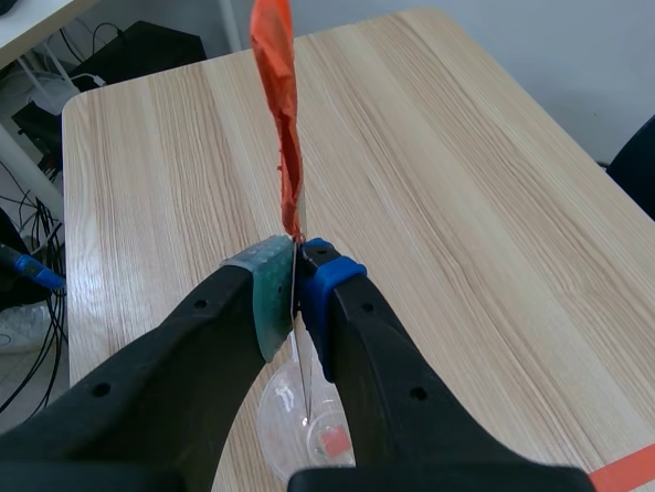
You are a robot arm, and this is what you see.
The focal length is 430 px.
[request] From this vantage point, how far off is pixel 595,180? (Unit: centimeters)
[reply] Approx. 48.1 cm.
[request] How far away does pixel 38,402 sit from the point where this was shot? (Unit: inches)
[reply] Approx. 43.2 in.
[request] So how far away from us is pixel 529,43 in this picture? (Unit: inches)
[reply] Approx. 33.7 in.
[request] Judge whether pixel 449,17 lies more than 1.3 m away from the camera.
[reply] Nope.
